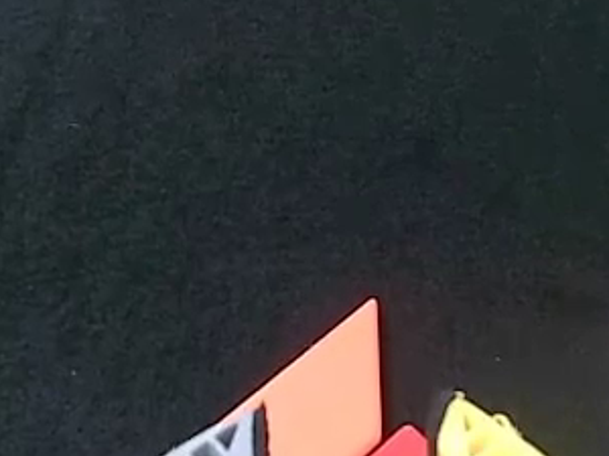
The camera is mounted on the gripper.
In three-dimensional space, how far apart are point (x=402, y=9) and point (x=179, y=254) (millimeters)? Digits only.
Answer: 110
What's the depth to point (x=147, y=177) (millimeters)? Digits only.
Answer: 239
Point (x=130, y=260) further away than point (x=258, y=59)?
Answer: no
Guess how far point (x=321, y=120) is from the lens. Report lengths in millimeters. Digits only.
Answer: 254
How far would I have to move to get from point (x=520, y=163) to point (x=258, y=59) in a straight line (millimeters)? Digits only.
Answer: 79
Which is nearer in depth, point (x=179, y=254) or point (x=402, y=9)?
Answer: point (x=179, y=254)
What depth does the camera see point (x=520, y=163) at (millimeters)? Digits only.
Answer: 251
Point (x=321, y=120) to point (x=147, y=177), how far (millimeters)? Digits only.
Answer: 50
